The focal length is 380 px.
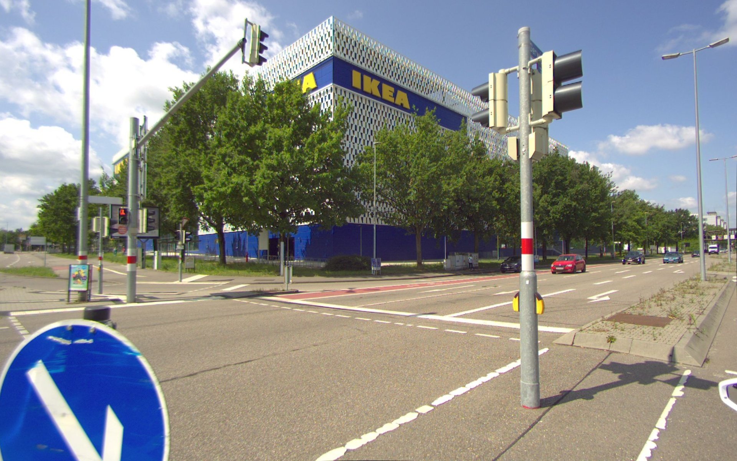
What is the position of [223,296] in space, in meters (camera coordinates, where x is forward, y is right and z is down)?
(13.57, -5.30, 2.18)

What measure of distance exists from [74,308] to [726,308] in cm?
1700

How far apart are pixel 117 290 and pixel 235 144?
16.1 m

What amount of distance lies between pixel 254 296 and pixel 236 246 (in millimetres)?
52833

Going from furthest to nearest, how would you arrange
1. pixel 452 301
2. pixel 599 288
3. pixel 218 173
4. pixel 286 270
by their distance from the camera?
1. pixel 218 173
2. pixel 286 270
3. pixel 599 288
4. pixel 452 301

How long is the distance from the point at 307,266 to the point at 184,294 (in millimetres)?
19371

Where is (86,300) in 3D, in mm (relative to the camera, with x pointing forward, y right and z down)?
(12278, -9238, 2084)

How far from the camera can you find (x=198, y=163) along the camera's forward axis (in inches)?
1352

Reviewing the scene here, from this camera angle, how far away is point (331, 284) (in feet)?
62.3

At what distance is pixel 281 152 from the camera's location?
25285mm

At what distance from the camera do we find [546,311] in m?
9.05

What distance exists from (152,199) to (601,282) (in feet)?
141

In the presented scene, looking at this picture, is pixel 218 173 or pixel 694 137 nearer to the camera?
pixel 694 137

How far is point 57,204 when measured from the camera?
72.7 metres

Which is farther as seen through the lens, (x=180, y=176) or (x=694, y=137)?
(x=180, y=176)

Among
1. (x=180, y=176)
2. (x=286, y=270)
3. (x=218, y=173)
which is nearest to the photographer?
(x=286, y=270)

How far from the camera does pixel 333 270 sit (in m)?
28.7

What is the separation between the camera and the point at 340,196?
2914 centimetres

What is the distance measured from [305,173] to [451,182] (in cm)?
1087

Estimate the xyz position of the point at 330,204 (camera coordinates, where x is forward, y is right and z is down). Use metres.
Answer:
(30.99, -3.34, -2.26)

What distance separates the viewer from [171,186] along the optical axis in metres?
32.9

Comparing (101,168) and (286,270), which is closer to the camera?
(286,270)

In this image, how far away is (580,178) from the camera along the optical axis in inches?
2339
